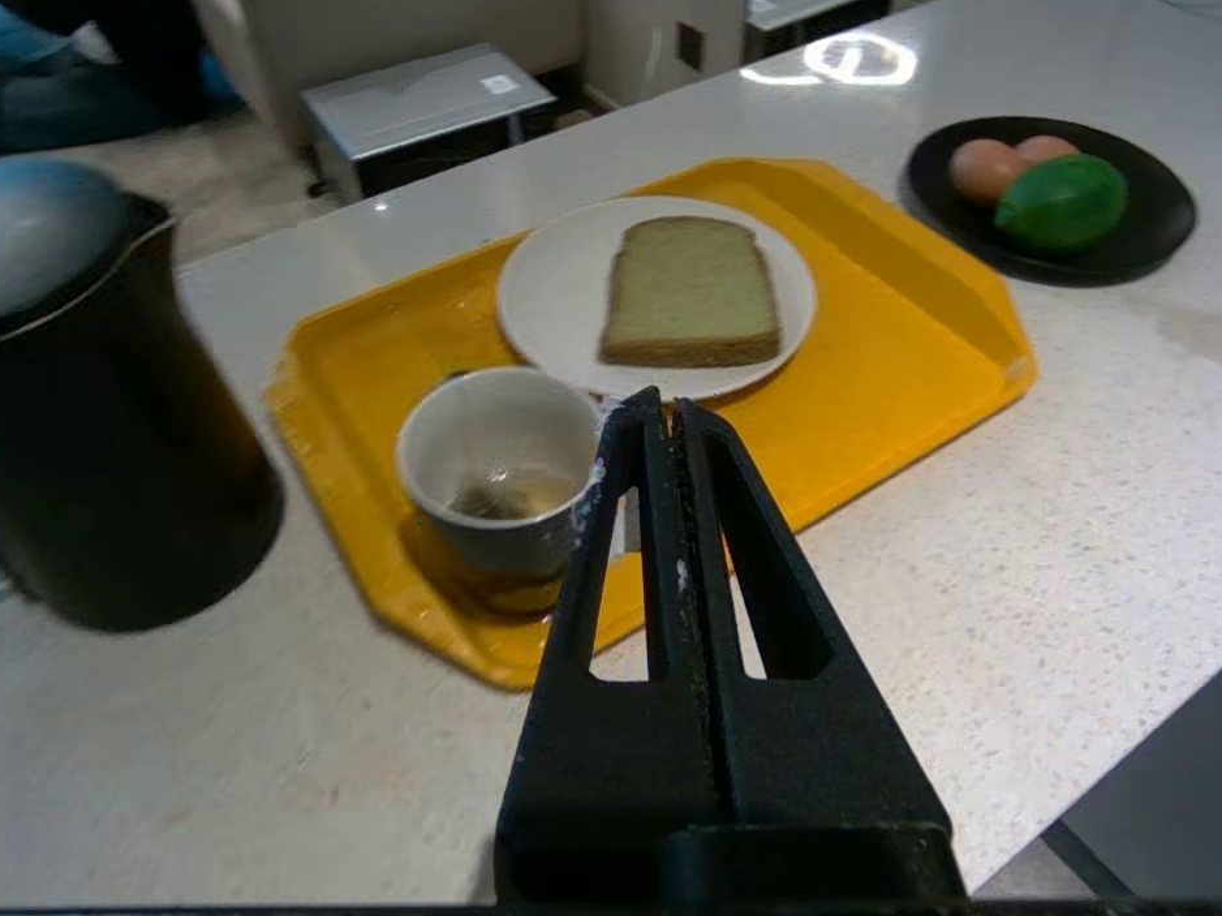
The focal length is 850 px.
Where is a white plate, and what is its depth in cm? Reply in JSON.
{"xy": [556, 272], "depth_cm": 57.5}
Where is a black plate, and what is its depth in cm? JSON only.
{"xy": [1158, 220], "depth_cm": 59.8}
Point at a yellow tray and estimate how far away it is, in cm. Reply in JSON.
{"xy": [909, 366], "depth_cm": 52.9}
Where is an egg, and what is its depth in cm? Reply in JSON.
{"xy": [985, 164], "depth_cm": 60.3}
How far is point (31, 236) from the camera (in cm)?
31.8
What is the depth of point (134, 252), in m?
0.325
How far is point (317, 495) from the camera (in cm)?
44.4
